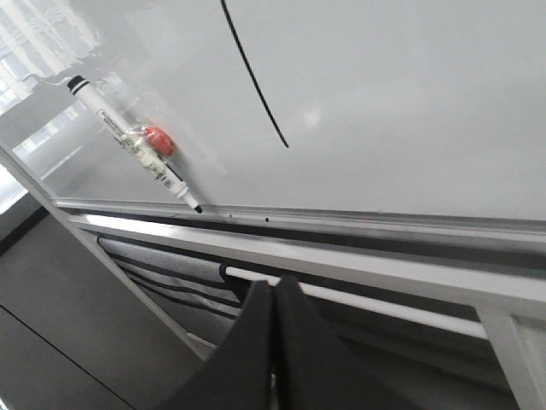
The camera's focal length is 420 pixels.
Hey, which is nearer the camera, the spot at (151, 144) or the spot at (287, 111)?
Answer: Should be the spot at (287, 111).
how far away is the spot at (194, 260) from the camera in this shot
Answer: 21.4 inches, roughly.
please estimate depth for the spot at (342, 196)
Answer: 10.0 inches or so.
